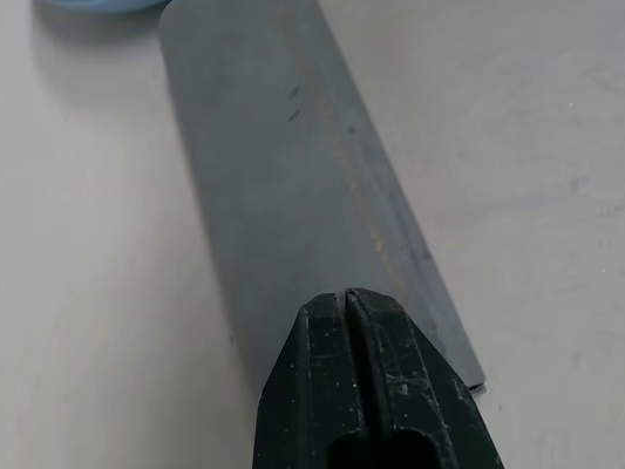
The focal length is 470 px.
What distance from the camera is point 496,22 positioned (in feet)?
0.461

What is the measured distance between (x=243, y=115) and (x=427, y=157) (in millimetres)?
57

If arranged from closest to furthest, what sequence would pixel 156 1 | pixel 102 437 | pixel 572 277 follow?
1. pixel 572 277
2. pixel 102 437
3. pixel 156 1

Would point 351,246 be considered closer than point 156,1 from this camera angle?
Yes

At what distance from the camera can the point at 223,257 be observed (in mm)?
137

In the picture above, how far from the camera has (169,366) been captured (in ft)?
0.479

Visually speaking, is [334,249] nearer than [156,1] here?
Yes

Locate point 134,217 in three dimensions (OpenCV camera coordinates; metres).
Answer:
(-0.064, -0.006, 0.165)

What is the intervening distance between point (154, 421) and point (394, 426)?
0.111 metres

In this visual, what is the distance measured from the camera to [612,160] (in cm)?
12.0

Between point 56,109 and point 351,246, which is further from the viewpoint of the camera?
point 56,109

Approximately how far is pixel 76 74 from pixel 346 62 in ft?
0.405

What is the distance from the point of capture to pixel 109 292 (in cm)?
16.1

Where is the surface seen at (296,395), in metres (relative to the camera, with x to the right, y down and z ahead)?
(-0.002, 0.023, 0.065)

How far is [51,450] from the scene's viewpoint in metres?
0.156

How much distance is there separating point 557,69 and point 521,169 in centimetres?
3.1

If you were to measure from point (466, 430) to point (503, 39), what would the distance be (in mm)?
120

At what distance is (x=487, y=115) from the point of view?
0.136m

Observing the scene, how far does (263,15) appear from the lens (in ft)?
0.504

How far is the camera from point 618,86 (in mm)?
124

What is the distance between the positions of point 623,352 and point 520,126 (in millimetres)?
64

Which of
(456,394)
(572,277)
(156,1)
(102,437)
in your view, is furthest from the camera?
(156,1)

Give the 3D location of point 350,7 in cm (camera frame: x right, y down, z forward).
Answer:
(1.2, -7.5, 15.7)
